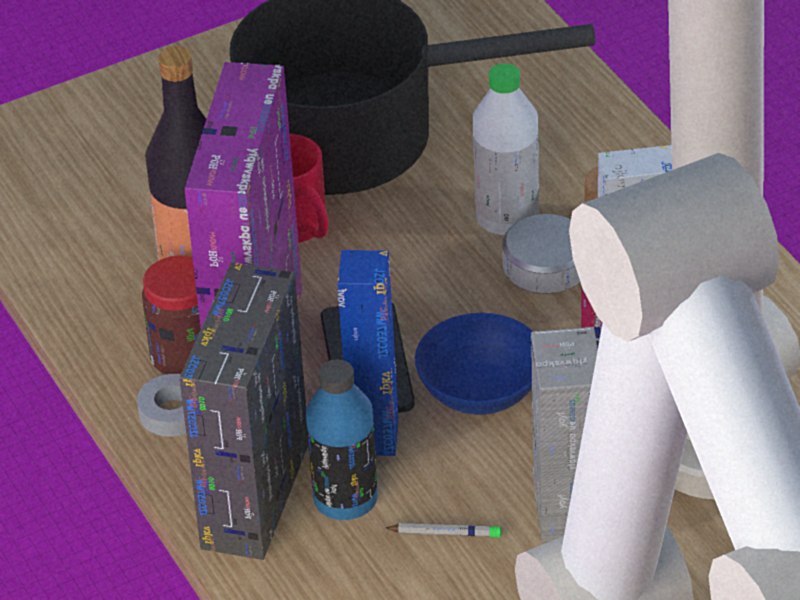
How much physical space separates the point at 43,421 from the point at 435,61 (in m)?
1.163

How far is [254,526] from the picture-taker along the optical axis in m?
2.735

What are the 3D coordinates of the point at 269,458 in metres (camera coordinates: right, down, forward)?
(-0.115, 0.139, 2.729)

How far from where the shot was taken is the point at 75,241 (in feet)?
10.124

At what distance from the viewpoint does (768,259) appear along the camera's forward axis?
2109 millimetres

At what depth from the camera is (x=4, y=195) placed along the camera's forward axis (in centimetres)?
314.1

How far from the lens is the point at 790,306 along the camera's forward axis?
2.976 metres

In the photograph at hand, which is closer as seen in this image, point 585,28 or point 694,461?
point 694,461

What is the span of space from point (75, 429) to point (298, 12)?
1.030m

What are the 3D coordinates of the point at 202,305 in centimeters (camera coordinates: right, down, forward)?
(-17.8, 0.5, 280.4)

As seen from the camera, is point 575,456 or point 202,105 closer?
point 575,456

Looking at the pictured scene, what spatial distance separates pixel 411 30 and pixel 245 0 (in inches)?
62.35

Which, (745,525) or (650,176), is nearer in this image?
(745,525)

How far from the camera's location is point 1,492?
3982 millimetres

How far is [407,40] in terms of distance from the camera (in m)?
3.182

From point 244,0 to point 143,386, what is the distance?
189.2cm

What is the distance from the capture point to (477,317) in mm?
2922
